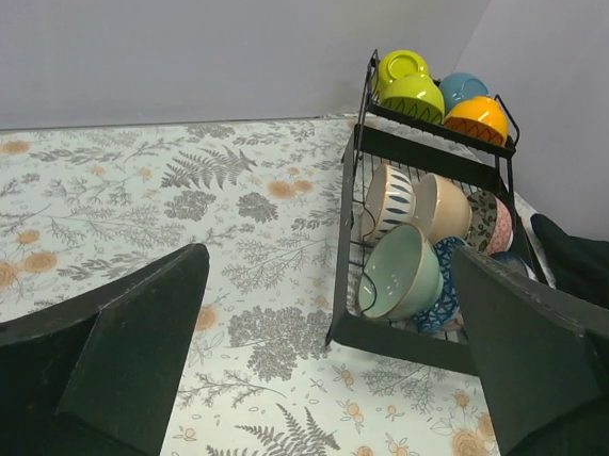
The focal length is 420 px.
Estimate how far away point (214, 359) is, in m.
0.413
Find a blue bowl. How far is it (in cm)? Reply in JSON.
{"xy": [430, 320], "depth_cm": 46.5}
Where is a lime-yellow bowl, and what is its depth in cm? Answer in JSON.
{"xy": [413, 96], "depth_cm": 66.0}
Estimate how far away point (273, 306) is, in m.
0.480
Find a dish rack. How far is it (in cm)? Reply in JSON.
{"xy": [370, 147], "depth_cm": 74.4}
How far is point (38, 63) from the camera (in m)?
0.550
